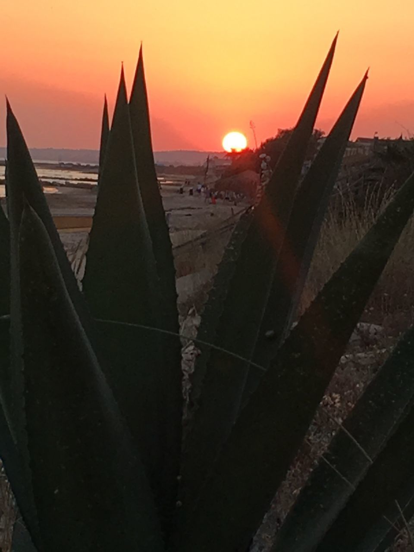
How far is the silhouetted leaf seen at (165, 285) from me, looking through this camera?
2.16 m
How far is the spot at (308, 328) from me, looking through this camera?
2.10 m
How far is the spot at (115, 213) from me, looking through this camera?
2.14 m
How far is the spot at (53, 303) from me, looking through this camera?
2.07 m
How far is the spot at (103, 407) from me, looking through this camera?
2.08 m
